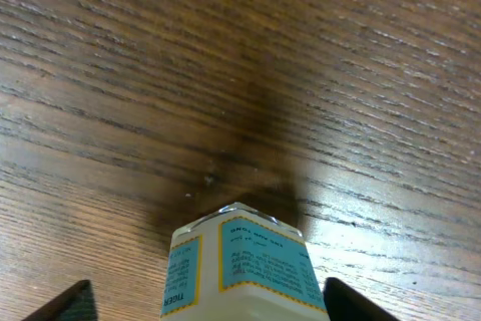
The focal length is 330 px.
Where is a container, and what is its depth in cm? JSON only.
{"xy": [243, 306], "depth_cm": 6.4}
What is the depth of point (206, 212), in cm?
9.8
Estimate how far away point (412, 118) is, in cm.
8.3
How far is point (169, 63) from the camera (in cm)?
7.6
